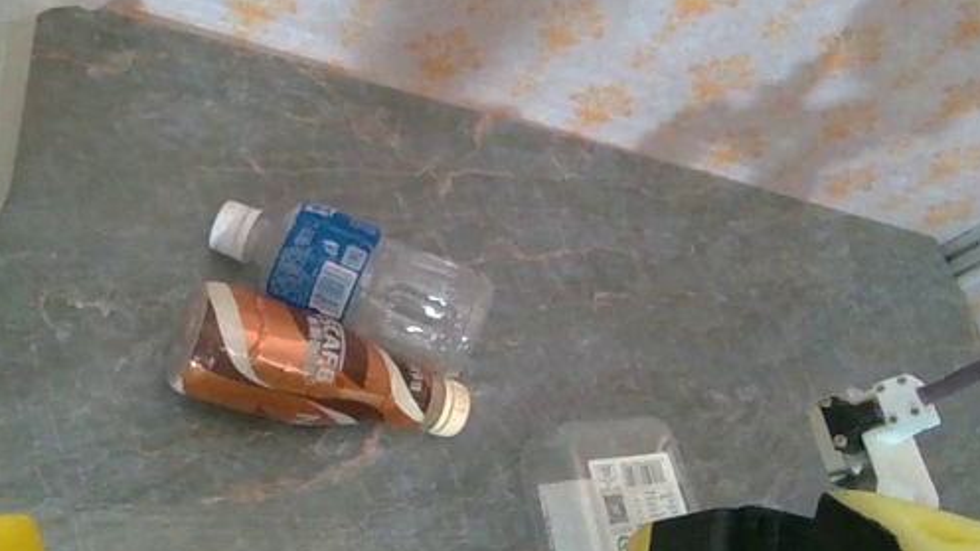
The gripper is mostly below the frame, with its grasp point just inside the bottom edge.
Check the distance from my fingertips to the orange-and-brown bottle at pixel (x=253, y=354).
Looks like 290 millimetres.

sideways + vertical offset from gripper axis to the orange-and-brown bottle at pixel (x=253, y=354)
It's 81 millimetres to the left and 137 millimetres down.

